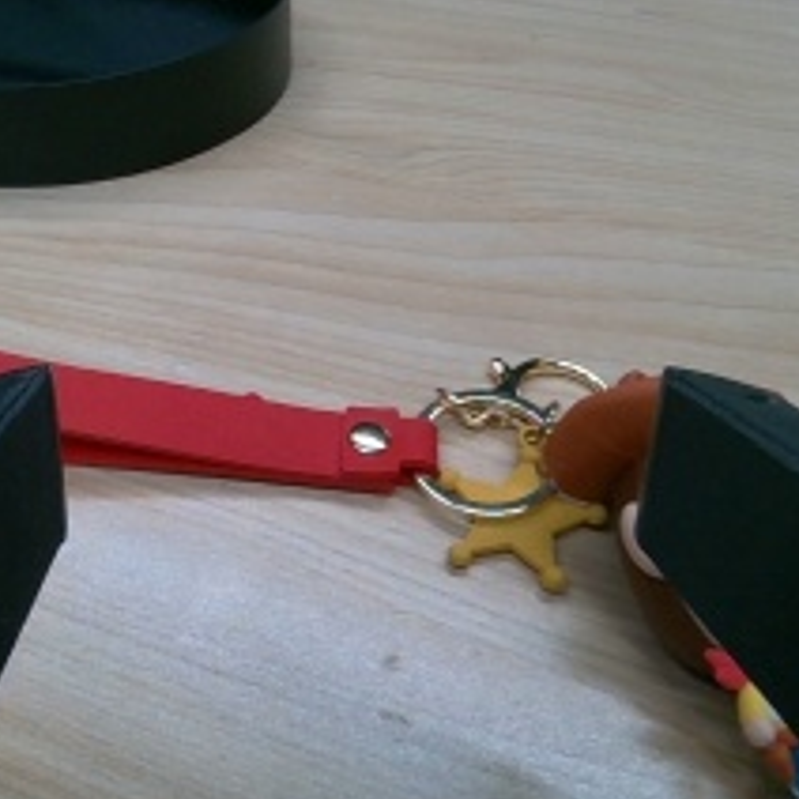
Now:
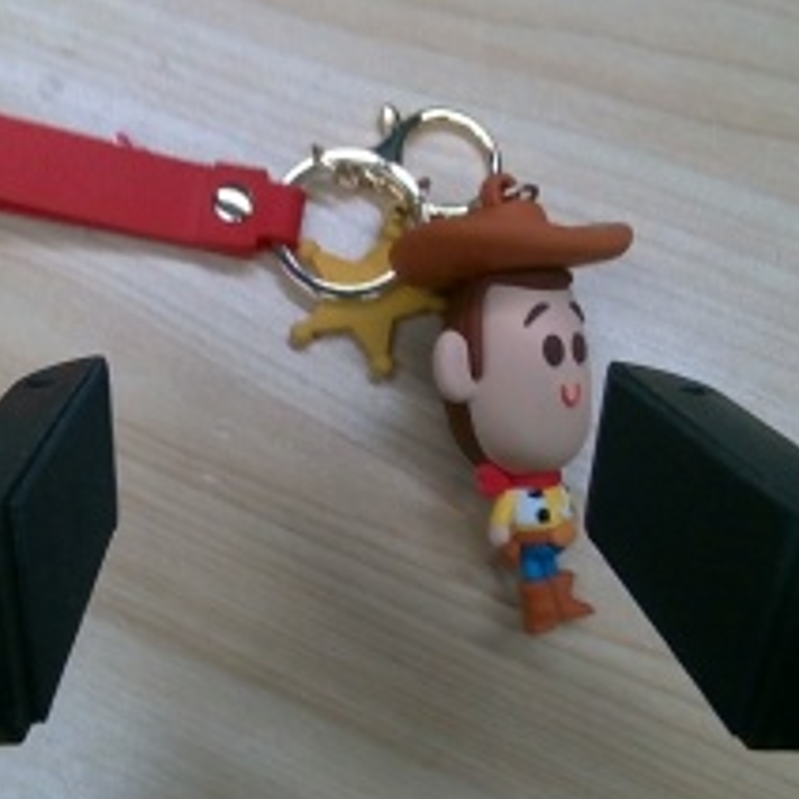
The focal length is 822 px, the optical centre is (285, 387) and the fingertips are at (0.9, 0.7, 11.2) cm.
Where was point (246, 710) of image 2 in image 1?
out of view
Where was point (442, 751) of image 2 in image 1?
out of view
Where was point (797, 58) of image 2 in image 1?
out of view
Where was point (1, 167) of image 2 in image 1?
[142, 419]
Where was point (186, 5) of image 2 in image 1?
[294, 305]
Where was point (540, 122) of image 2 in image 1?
[638, 364]
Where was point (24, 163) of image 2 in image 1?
[164, 415]
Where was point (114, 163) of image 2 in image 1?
[249, 414]
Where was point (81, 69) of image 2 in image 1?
[206, 355]
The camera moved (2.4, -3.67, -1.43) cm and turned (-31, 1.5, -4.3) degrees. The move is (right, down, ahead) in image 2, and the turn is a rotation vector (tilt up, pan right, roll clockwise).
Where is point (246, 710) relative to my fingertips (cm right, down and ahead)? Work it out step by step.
Match in image 1: out of view, so can't triangulate
Depth ≈ 13.9 cm
Right of the camera = (x - centre x) × depth / focal length = (246 - 285) × 13.9 / 822 = -0.7 cm
Down from the camera = (y - centre y) × depth / focal length = (710 - 387) × 13.9 / 822 = 5.5 cm
Offset = (right, down, depth) - fingertips = (-0.7, 5.5, 13.9) - (0.9, 0.7, 11.2) = (-1.6, 4.8, 2.7) cm
Is that point where the fingertips would close? no
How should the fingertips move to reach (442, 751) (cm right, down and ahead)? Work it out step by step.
Match in image 1: out of view, so can't triangulate
Depth ≈ 13.8 cm
Right of the camera = (x - centre x) × depth / focal length = (442 - 285) × 13.8 / 822 = 2.6 cm
Down from the camera = (y - centre y) × depth / focal length = (751 - 387) × 13.8 / 822 = 6.1 cm
Offset = (right, down, depth) - fingertips = (2.6, 6.1, 13.8) - (0.9, 0.7, 11.2) = (1.7, 5.4, 2.6) cm
Is that point where the fingertips would close? no
